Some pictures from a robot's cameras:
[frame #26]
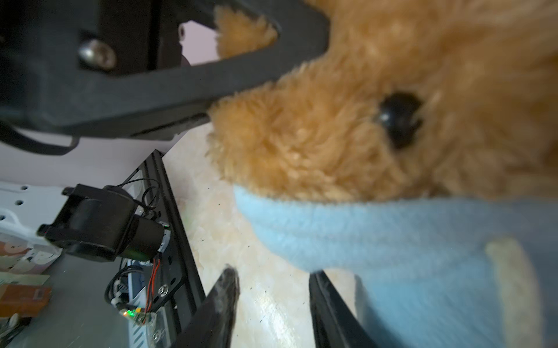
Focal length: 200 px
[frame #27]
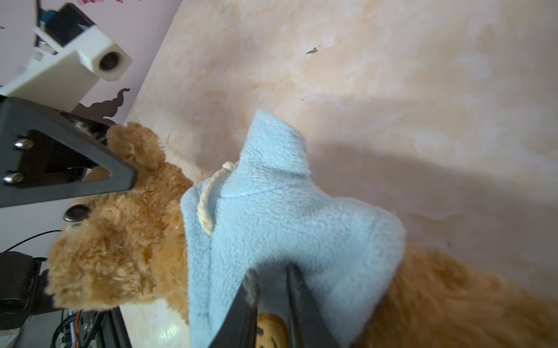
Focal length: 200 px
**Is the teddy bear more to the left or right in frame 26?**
right

